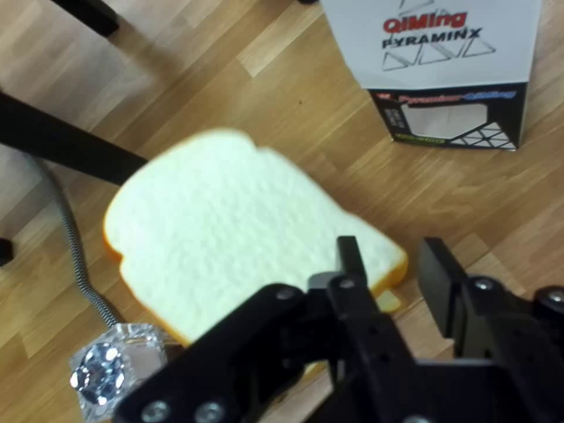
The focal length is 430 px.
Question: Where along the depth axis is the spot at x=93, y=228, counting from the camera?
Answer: 0.369 m.

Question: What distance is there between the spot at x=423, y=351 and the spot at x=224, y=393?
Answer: 0.178 m.

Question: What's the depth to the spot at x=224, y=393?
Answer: 0.087 m.

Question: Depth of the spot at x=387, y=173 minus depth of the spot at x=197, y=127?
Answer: -0.075 m.

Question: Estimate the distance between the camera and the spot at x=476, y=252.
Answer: 0.234 m.

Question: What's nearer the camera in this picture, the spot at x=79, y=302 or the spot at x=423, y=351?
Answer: The spot at x=423, y=351.

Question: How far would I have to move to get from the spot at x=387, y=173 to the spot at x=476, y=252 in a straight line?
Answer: 0.071 m.

